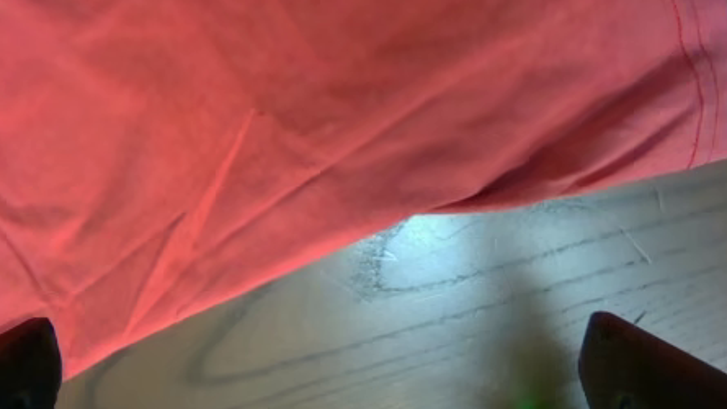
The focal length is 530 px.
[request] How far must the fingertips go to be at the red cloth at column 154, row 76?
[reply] around 18.9 cm
